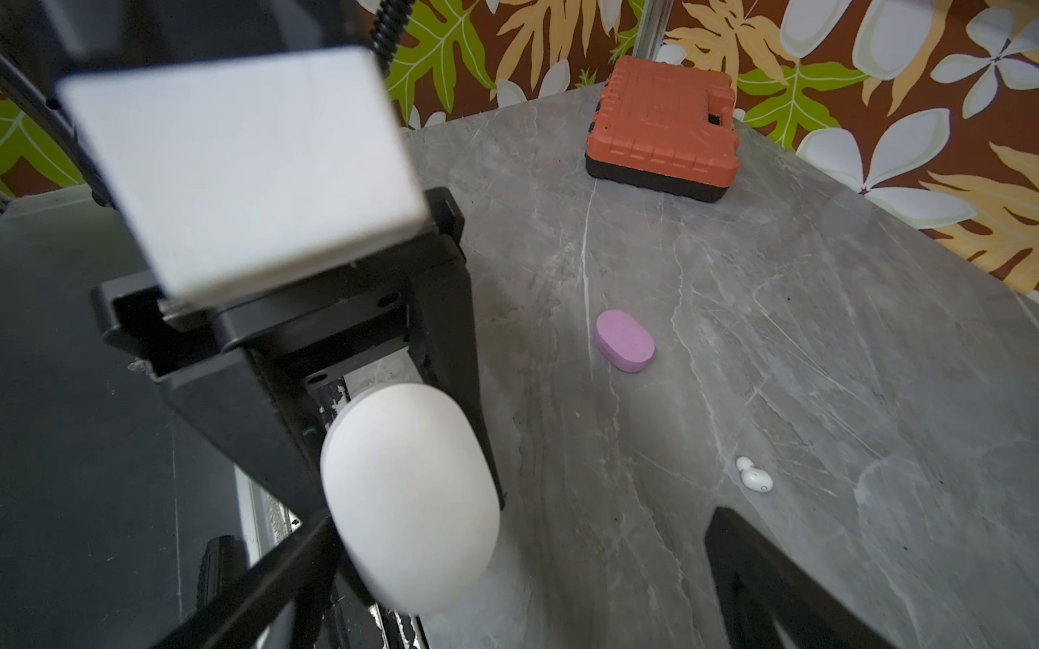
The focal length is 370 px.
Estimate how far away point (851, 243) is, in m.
0.462
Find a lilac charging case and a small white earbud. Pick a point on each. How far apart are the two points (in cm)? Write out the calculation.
Lilac charging case: at (622, 336), depth ~ 33.6 cm
Small white earbud: at (755, 478), depth ~ 28.3 cm
Gap across the image ~ 13.4 cm
Depth gap = 33.6 - 28.3 = 5.3 cm
Distance = sqrt(gap across the image**2 + depth gap**2) = sqrt(13.4**2 + 5.3**2) = 14.4 cm
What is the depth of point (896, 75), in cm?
47.7
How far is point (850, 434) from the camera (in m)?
0.320
